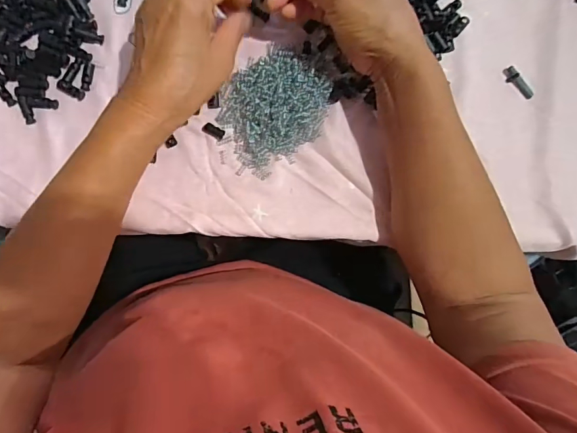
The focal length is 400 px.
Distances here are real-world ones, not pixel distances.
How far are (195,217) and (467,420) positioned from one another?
261 millimetres

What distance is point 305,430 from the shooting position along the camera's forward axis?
21.2 cm

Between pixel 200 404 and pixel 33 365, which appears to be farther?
pixel 33 365

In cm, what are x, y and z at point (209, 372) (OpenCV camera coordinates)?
(-5.2, 10.2, 26.0)

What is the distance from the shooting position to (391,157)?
1.150 ft

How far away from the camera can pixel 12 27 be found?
0.36m

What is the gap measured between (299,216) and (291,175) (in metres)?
0.04

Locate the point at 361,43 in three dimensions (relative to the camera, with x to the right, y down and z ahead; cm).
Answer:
(5.6, -13.2, 31.0)

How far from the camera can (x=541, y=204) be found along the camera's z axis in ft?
1.27

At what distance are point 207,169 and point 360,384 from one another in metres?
0.23

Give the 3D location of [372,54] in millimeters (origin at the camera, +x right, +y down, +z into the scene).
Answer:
(65, -127, 317)

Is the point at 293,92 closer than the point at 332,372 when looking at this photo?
No

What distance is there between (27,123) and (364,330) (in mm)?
347

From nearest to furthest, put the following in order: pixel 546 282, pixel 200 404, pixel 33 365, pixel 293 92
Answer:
1. pixel 200 404
2. pixel 33 365
3. pixel 293 92
4. pixel 546 282

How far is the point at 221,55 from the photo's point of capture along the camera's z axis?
30.5 cm

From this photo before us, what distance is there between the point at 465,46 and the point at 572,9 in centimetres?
10.5

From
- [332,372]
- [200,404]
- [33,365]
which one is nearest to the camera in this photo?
[200,404]

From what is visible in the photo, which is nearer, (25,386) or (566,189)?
(25,386)

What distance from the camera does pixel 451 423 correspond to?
0.729ft

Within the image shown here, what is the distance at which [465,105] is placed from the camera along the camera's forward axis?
39.5 centimetres

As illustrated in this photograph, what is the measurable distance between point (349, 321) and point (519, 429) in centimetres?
12.8

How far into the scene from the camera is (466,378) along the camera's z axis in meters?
0.25

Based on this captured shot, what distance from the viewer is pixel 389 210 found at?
14.59 inches
